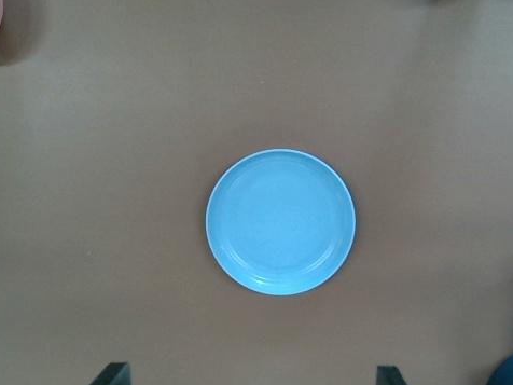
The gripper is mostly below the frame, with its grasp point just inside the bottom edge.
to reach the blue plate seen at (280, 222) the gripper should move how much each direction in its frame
right: 9 mm, up: 13 mm, forward: 419 mm
